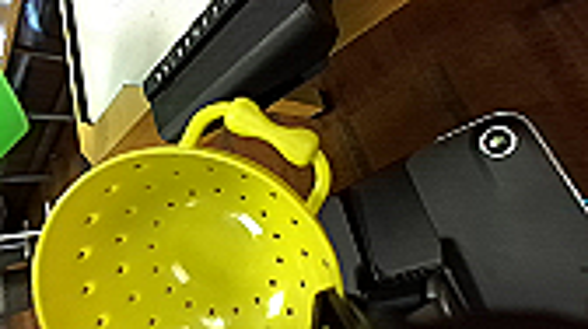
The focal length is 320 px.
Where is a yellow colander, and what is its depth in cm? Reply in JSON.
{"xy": [180, 250], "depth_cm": 17.9}
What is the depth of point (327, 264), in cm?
16.1
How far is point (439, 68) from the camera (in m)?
0.882
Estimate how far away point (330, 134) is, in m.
1.118
